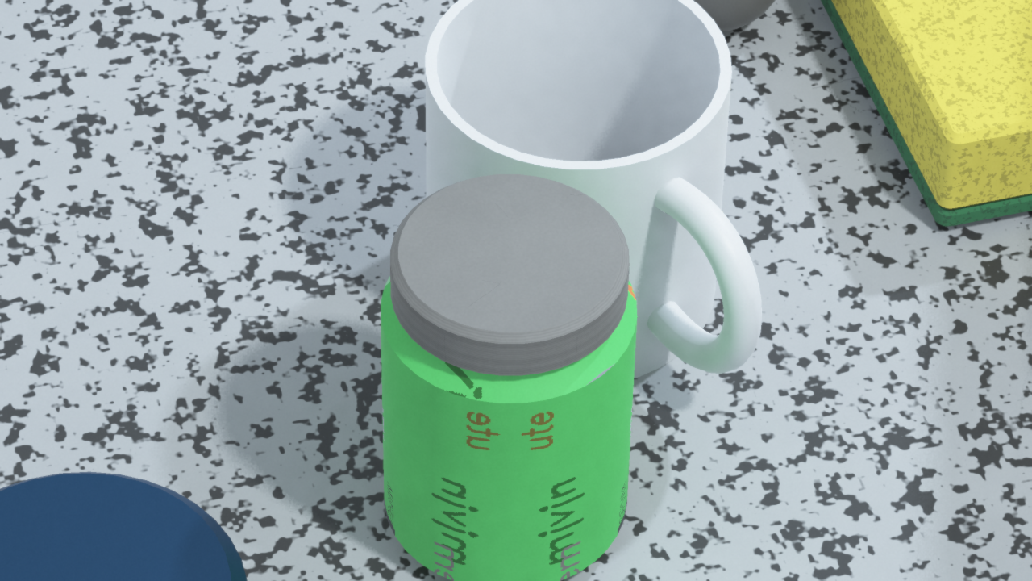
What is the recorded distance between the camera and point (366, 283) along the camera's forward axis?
1.00m

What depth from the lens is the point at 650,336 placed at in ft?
3.18

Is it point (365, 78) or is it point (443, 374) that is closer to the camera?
point (443, 374)

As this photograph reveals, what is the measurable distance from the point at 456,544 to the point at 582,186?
0.317ft

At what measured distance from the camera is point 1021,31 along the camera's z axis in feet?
3.35

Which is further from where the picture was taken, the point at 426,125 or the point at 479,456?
the point at 426,125

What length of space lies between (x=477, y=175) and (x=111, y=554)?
0.451 feet

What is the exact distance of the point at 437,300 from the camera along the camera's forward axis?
2.832 ft

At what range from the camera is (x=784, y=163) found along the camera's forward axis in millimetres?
1037

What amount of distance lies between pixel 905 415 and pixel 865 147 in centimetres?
10.5

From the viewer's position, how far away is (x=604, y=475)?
903 mm

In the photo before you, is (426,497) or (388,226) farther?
(388,226)

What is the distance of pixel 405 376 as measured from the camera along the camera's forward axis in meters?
0.88

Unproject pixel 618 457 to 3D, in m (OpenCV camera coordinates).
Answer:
(0.026, 0.042, 0.907)

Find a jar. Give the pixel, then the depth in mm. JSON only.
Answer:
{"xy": [507, 380], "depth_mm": 867}

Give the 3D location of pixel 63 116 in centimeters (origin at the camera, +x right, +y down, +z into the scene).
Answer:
(-13.1, -5.0, 104.7)

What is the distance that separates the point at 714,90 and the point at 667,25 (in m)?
0.03

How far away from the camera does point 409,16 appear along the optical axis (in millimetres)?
1080
